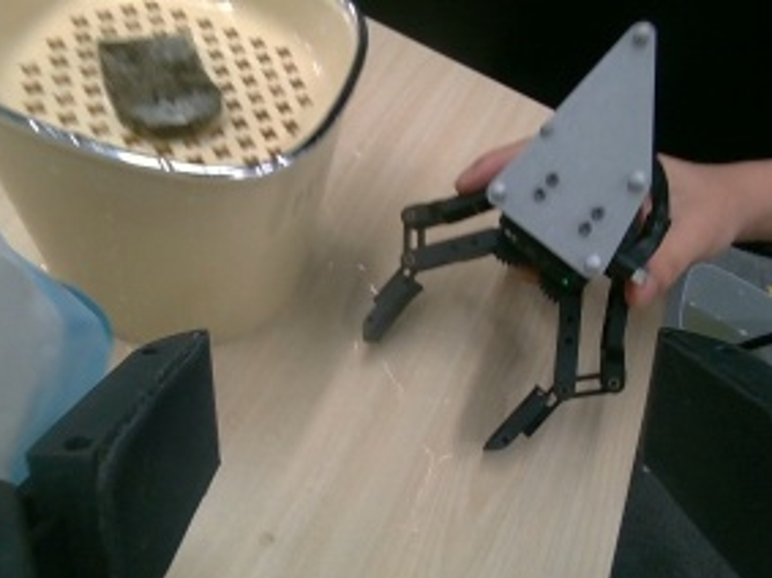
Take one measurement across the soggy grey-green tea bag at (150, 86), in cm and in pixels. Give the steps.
Physical size ≈ 3.9 cm
Edges: (108, 91), (211, 81)
Apparent size = √((211 - 108)² + (91 - 81)²) = 103 px
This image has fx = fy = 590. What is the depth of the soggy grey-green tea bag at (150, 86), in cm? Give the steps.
Depth = focal length · physical size / apparent size = 590 · 3.9 / 103 = 22.3 cm
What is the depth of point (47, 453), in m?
0.064
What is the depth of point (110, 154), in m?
0.181
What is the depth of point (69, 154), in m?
0.184
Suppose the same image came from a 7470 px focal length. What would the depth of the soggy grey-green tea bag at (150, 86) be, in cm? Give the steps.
Depth = focal length · physical size / apparent size = 7470 · 3.9 / 103 = 282.8 cm
